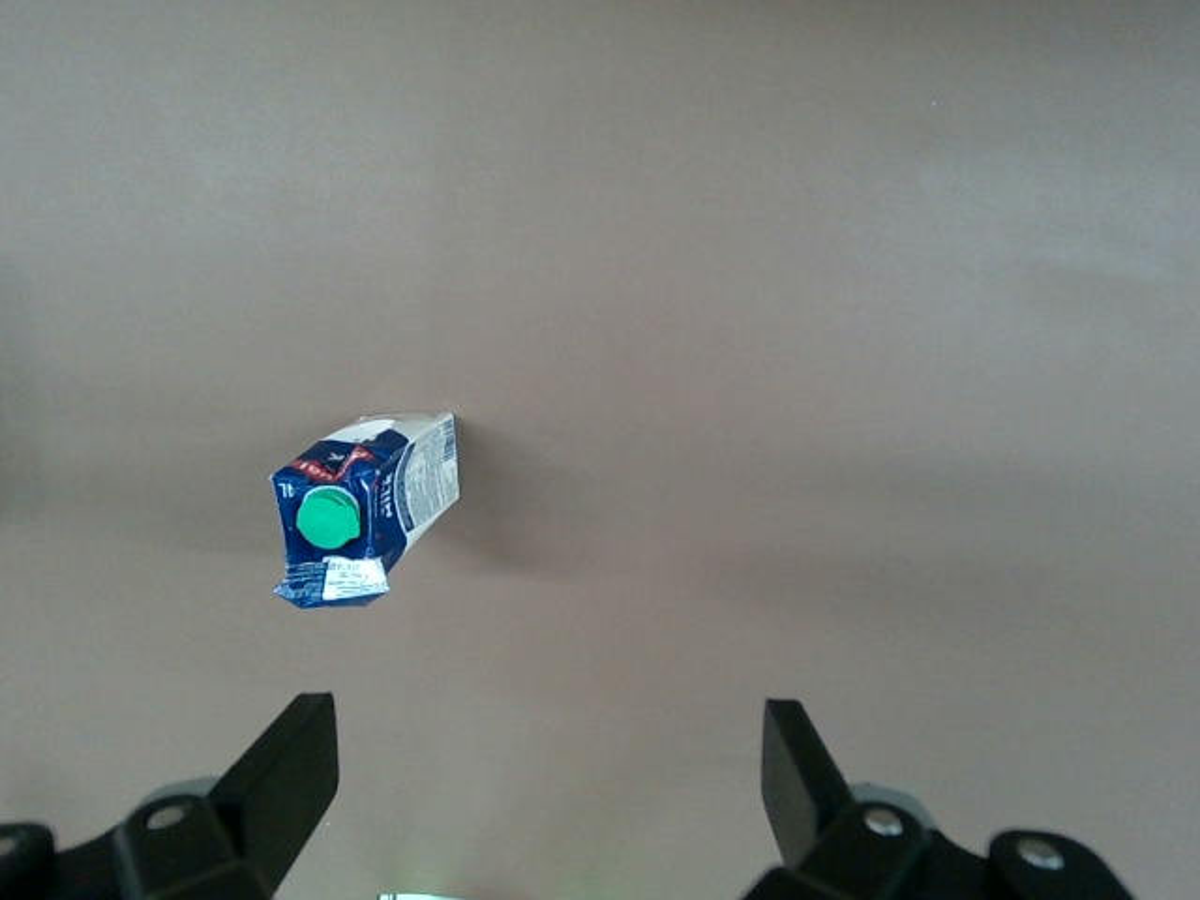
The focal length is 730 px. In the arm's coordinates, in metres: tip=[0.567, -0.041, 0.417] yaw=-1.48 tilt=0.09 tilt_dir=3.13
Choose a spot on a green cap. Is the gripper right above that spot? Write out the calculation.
Green cap: pixel (327, 520)
Going straight down, the gripper lands at: (589, 422)
Offset right in the picture ≈ -0.137 m
Offset up in the picture ≈ -0.020 m
Picture right, in the arm's axes = (cos(yaw), sin(yaw)) = (cos(-1.48), sin(-1.48)) = (0.091, -0.996)
Picture up, in the arm's axes = (-sin(yaw), cos(yaw)) = (0.996, 0.091)
Move = offset right × picture right + offset up × picture up = -0.137 × (0.091, -0.996) + (-0.020) × (0.996, 0.091) = (-0.032, 0.135) m
Goal = tip + move = (0.567, -0.041) + (-0.032, 0.135) = (0.535, 0.094) m
Length of the move = √((-0.032)² + 0.135²) = 0.139 m
Lined up (within 0.02 m)? 0.139 ≥ 0.02, so no
